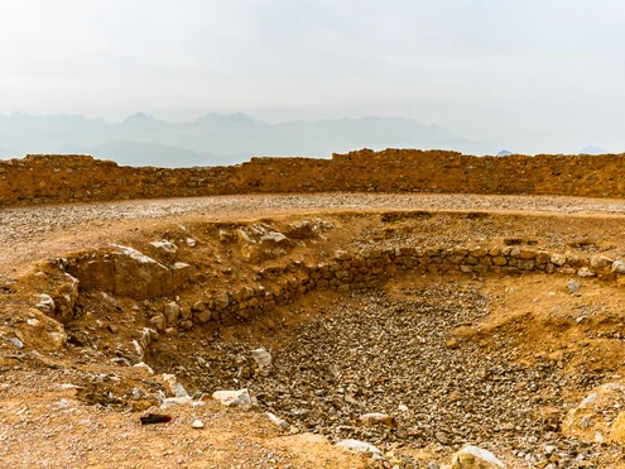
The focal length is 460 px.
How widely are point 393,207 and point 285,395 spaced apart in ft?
26.9

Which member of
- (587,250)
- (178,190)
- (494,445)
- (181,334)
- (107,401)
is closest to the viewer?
(107,401)

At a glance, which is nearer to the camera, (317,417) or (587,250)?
(317,417)

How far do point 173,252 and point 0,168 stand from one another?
7.90 m

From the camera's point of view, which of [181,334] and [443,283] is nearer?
[181,334]

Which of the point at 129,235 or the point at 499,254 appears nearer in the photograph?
the point at 129,235

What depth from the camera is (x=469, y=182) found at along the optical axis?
701 inches

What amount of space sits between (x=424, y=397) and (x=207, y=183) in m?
12.2

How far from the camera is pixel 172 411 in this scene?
470 centimetres

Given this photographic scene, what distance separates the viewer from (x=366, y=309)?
11.0 metres

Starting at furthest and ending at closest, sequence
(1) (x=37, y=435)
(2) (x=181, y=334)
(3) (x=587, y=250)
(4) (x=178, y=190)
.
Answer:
(4) (x=178, y=190) > (3) (x=587, y=250) > (2) (x=181, y=334) > (1) (x=37, y=435)

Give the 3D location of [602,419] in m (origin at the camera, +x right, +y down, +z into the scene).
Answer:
(3.76, 2.39, 5.87)

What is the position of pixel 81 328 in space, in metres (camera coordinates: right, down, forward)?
(-3.58, 1.45, 7.10)

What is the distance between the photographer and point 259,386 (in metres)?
7.85

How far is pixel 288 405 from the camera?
7.27 metres

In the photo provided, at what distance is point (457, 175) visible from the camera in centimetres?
1787

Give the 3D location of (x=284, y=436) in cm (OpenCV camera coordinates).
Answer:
(-27, 198, 447)

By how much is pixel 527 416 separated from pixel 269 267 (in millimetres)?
6015

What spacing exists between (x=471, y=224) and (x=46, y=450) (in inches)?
449

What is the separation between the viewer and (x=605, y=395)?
632 cm

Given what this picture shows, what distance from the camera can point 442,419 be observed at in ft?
23.0

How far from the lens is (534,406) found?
23.7 feet

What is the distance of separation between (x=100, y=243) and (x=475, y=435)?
7512 mm
